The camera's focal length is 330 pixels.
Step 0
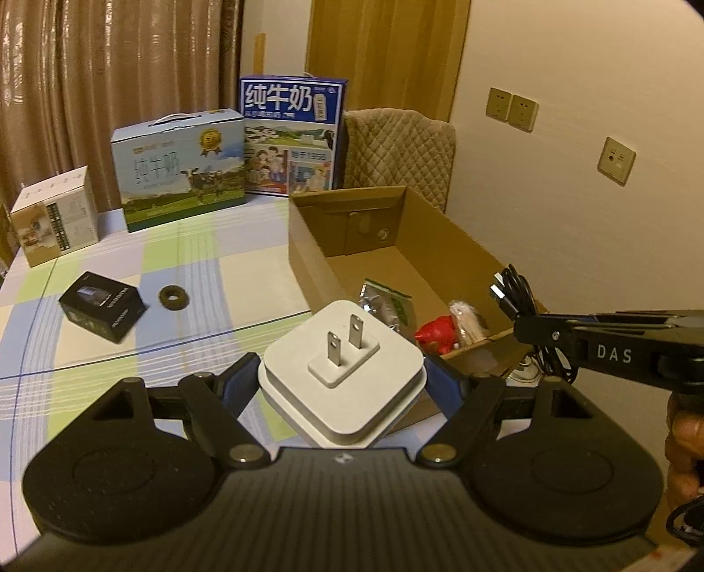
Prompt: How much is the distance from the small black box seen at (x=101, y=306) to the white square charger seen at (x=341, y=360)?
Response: 414 mm

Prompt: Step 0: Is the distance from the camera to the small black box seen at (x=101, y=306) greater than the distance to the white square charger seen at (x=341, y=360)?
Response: Yes

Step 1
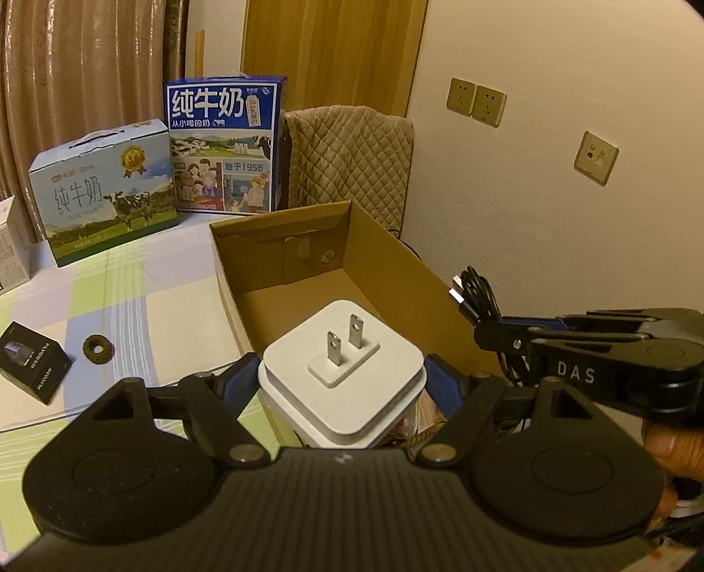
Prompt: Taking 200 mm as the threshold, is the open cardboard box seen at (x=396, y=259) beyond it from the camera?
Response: Yes

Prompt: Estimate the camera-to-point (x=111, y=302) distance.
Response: 423 mm

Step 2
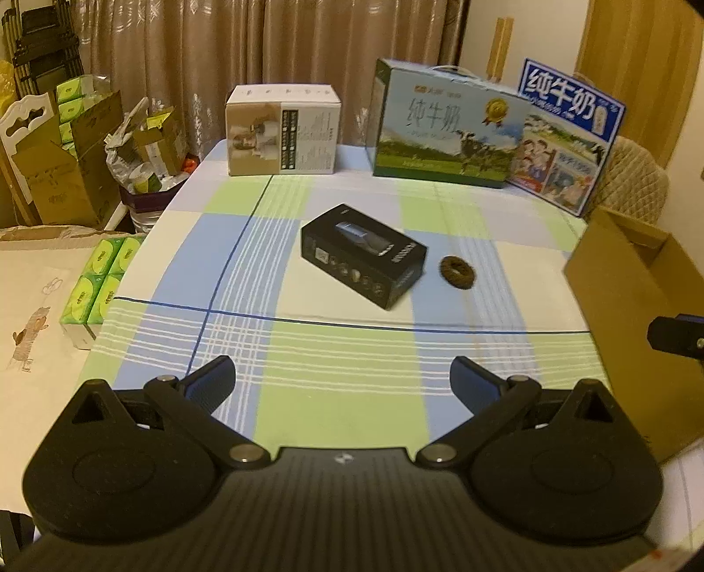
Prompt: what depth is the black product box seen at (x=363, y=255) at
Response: 343 mm

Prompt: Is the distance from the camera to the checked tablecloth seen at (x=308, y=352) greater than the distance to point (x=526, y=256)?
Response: No

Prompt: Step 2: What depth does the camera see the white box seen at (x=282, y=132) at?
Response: 479 mm

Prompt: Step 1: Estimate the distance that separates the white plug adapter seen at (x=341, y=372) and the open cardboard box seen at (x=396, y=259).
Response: 306 mm

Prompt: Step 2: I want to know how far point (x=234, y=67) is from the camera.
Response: 1159 mm

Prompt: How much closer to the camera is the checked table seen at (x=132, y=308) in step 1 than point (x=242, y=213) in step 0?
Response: 250 mm

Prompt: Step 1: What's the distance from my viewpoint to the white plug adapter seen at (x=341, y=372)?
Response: 123 mm

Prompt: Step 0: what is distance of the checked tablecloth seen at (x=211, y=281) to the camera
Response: 502 mm

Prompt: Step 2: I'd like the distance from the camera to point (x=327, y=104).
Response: 458 mm

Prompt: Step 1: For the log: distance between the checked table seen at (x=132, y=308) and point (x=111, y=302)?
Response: 46 mm

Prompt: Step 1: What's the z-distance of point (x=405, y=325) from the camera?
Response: 436 mm

